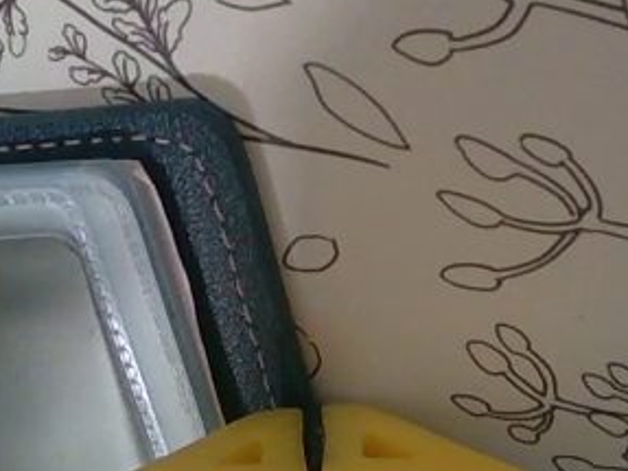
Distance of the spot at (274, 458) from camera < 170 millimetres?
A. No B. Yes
B
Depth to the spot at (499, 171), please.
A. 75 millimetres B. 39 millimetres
A
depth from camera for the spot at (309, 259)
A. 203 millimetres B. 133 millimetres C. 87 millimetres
C
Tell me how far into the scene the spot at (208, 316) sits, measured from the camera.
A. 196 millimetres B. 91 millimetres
B
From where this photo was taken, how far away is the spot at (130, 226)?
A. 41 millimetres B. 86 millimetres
B
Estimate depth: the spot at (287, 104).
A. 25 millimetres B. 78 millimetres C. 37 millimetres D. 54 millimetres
B
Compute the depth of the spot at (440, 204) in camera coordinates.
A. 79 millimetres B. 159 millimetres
A
